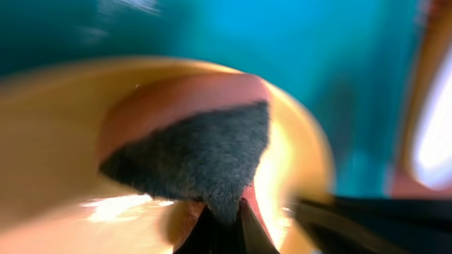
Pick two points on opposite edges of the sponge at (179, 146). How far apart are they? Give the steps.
True span ≈ 5.3 cm
Edge pixels: (161, 196), (208, 74)
Span in the image = √((208 - 161)² + (196 - 74)²) = 131 px
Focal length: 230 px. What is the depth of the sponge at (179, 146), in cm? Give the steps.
Distance = focal length · true span / span in the image = 230 · 5.3 / 131 = 9.3 cm
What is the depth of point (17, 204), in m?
0.077
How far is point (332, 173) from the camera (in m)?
0.165
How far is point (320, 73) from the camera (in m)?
0.126
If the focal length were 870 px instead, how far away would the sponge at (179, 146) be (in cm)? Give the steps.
Distance = focal length · true span / span in the image = 870 · 5.3 / 131 = 35.2 cm
